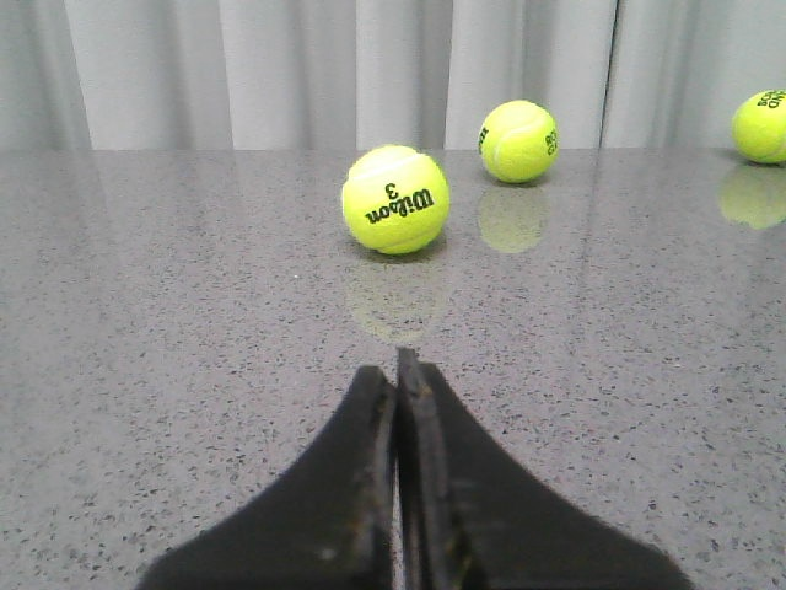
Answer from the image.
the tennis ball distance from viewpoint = 0.354 m
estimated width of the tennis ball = 0.066 m
